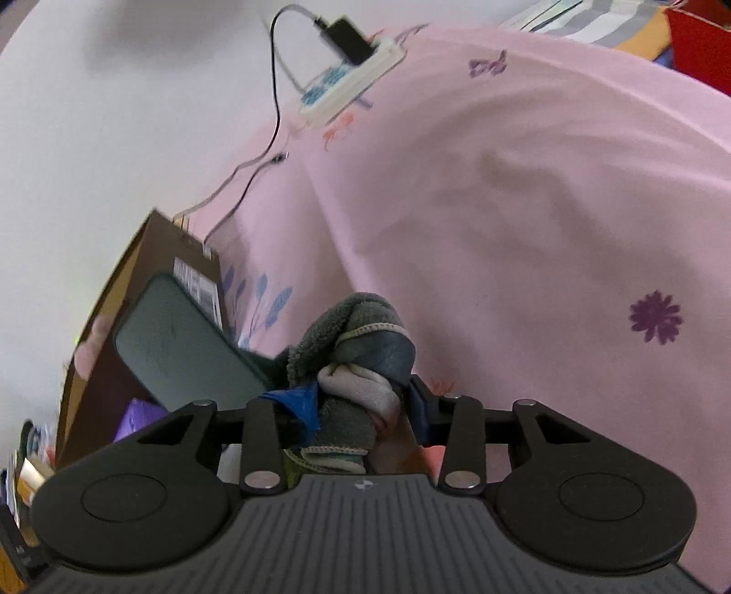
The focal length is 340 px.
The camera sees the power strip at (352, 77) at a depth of 38.2 cm.
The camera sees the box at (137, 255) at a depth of 26.4 cm.
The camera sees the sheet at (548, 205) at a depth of 16.5 cm.
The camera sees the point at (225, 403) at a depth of 15.1 cm.
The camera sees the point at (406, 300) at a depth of 19.7 cm.
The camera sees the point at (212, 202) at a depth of 57.2 cm.
